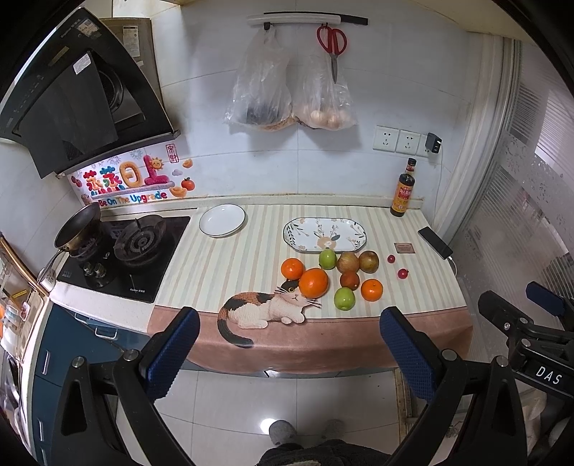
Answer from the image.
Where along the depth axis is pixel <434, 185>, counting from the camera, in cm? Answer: 76.0
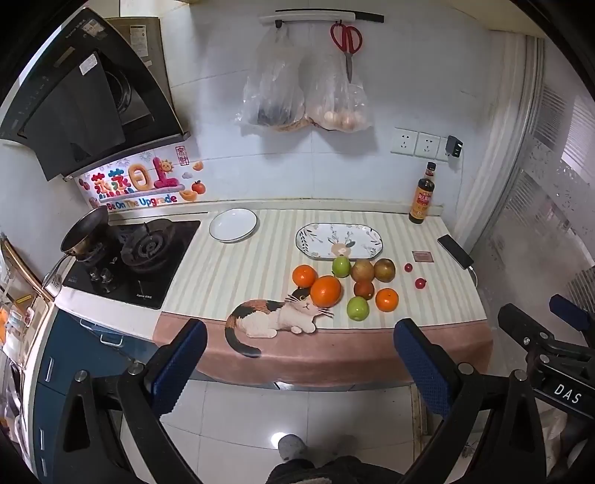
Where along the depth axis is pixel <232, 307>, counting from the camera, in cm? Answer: 58.7
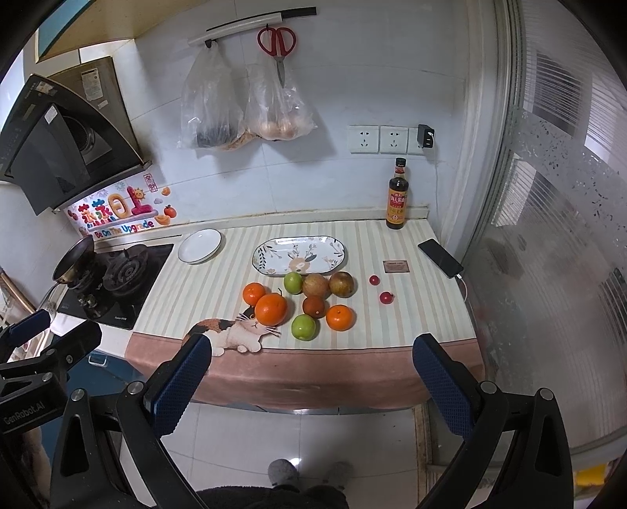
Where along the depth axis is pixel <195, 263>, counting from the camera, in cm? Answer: 77.5
